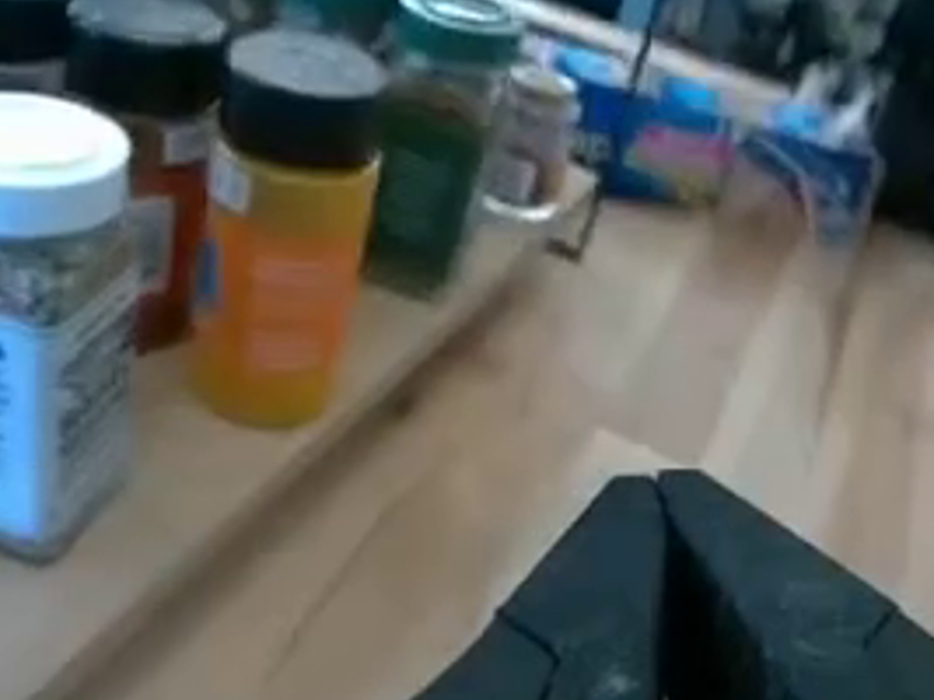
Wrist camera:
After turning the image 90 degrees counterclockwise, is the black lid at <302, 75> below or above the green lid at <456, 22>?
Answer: Below.
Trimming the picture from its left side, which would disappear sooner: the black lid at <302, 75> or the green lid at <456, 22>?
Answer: The black lid.
